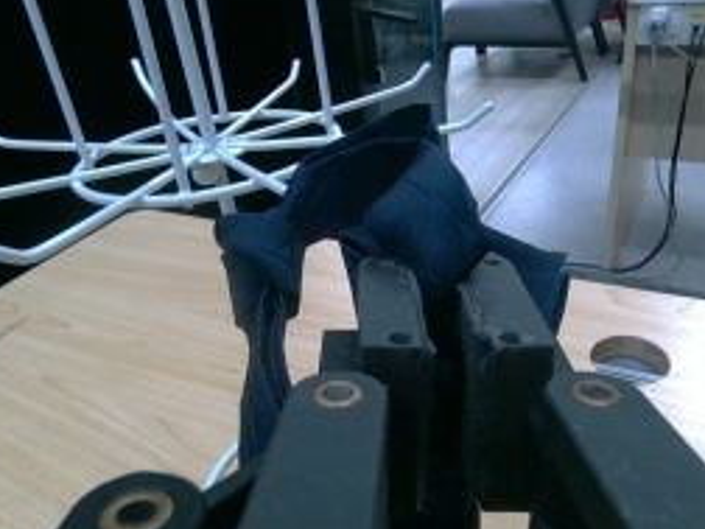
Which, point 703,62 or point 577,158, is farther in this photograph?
point 577,158

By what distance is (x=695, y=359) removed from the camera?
0.382 m

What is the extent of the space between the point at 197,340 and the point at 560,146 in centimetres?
209.6

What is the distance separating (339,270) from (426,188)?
434 millimetres

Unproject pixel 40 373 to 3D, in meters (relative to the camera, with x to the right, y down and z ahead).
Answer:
(-0.234, 0.082, 0.467)

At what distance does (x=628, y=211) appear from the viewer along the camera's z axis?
5.200 ft

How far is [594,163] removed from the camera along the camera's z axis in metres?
2.134

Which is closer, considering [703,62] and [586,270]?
[703,62]

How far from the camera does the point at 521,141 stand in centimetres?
240.4

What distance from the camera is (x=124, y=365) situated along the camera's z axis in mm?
461

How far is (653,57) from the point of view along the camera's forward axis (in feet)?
4.099

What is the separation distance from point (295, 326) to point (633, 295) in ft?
0.849

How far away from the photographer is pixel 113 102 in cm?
133.7

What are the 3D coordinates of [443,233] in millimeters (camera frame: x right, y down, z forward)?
(15, -5, 99)

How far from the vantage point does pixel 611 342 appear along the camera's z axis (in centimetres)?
40.7

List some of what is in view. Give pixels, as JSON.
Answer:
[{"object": "navy bow tie", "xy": [407, 208]}]

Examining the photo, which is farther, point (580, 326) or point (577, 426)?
point (580, 326)

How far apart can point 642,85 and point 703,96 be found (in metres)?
0.126
